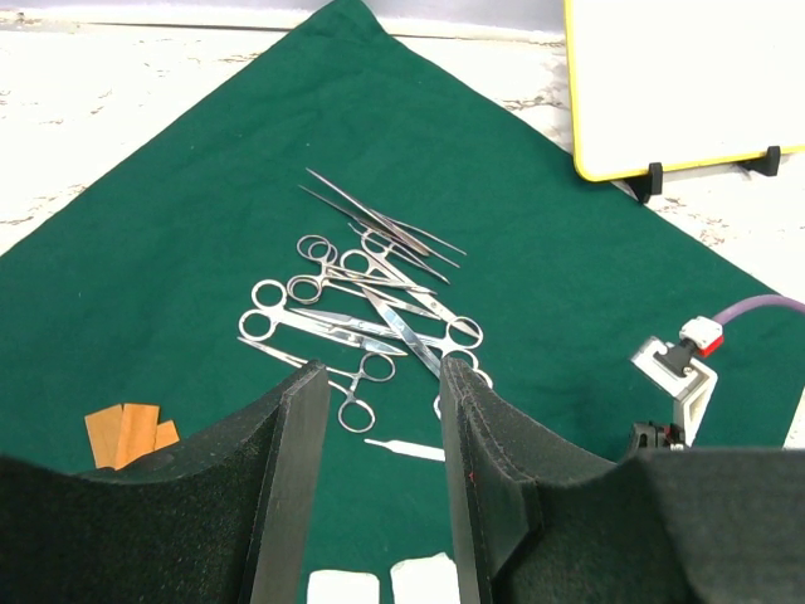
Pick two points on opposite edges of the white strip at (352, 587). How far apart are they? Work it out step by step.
Real span ≈ 4.8 cm
Edges: (308, 587), (379, 587)
Span in pixels = 379 - 308 = 71 px
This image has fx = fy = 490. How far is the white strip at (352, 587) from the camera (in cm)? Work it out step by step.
Distance = focal length × real span / span in pixels = 490 × 4.8 / 71 = 33.1 cm
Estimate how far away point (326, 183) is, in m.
0.448
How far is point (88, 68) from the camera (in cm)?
46.9
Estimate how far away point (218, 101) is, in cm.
46.1
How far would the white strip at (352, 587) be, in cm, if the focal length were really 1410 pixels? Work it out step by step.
Distance = focal length × real span / span in pixels = 1410 × 4.8 / 71 = 95.3 cm
